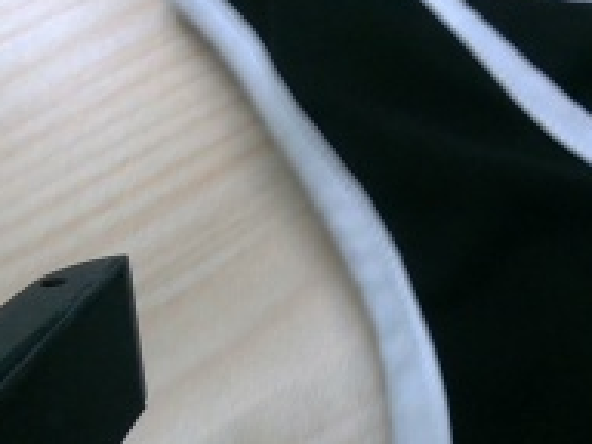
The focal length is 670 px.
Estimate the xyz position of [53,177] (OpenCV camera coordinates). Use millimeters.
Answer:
(-56, -10, 165)

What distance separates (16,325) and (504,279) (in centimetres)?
9.6

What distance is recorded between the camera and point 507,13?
6.82 inches

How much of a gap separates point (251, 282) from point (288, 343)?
0.65 inches

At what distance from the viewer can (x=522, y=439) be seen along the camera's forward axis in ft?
0.396

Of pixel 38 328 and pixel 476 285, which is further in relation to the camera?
pixel 476 285

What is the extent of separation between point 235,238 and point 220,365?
29 mm

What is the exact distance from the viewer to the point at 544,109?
0.156m

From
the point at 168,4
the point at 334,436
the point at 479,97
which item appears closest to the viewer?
the point at 334,436

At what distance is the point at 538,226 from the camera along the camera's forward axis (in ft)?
0.464

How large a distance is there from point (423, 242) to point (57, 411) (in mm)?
88

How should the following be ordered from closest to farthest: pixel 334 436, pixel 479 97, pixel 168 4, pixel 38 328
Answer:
pixel 38 328 < pixel 334 436 < pixel 479 97 < pixel 168 4

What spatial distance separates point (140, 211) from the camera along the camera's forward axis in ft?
0.516

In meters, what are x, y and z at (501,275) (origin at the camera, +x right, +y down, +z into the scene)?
(0.044, 0.011, 0.137)

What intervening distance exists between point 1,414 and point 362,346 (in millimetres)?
81

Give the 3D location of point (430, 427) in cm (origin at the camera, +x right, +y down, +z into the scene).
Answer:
(2.6, 3.9, 12.5)

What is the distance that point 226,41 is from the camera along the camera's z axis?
0.173 metres

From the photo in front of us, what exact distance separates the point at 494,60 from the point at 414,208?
4.6cm

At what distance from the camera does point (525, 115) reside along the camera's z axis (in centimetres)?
15.5

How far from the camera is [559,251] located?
0.138 metres

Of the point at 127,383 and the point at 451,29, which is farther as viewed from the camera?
the point at 451,29

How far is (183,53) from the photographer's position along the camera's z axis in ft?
0.595

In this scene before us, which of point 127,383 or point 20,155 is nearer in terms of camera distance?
point 127,383
